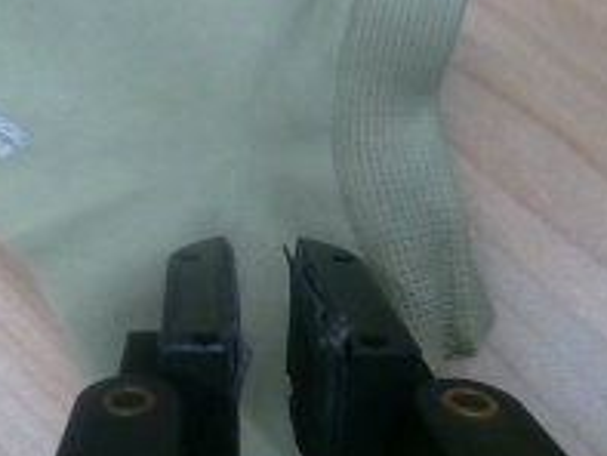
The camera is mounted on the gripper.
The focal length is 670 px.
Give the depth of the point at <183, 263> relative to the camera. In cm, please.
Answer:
9.4 cm.
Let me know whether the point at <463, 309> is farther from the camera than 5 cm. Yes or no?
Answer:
Yes.
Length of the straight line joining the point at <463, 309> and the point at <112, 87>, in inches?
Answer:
2.8 in.
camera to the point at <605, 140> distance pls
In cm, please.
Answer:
14.4 cm.
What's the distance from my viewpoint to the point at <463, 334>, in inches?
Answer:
4.4 in.
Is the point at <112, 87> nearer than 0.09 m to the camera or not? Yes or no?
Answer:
No.
